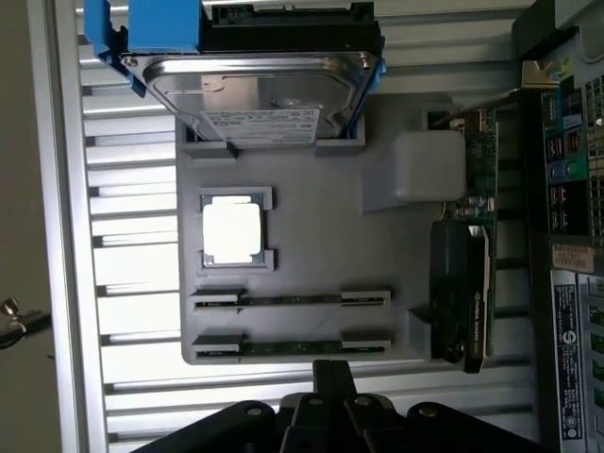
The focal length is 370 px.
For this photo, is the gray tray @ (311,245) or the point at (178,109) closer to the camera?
point at (178,109)
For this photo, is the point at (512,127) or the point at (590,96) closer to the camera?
point at (590,96)
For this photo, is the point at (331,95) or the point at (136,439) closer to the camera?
point at (331,95)
